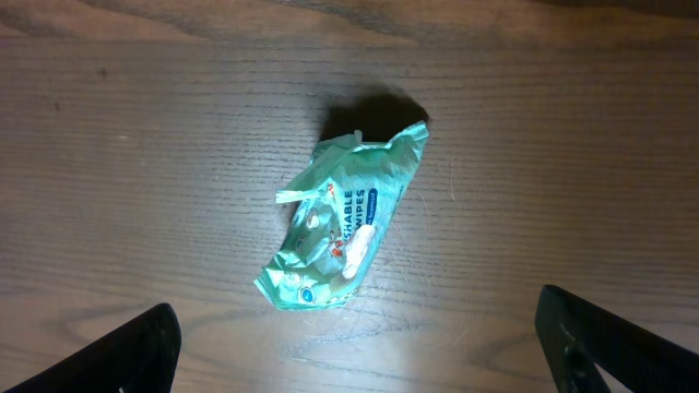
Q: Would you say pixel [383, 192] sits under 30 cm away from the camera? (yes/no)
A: Yes
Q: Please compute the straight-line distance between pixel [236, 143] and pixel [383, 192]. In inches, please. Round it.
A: Approx. 4 in
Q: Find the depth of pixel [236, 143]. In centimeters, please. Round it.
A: Approx. 20 cm
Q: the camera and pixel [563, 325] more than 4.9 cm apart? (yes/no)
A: Yes
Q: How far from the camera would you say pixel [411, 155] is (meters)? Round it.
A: Approx. 0.17 m
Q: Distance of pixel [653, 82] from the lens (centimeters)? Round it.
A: Approx. 16 cm
